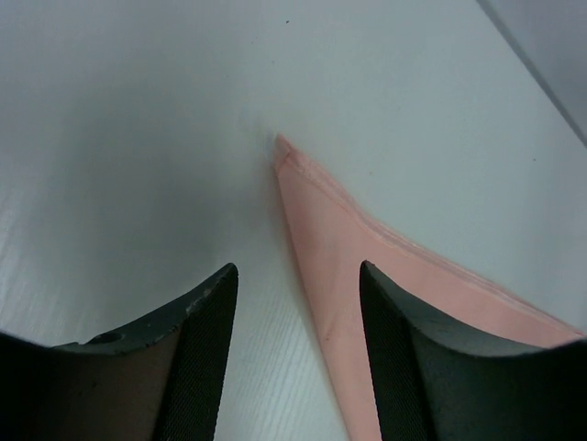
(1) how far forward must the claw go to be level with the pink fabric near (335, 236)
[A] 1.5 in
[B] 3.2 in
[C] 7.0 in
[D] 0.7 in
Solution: A
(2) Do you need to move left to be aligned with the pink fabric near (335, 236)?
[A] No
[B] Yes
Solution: A
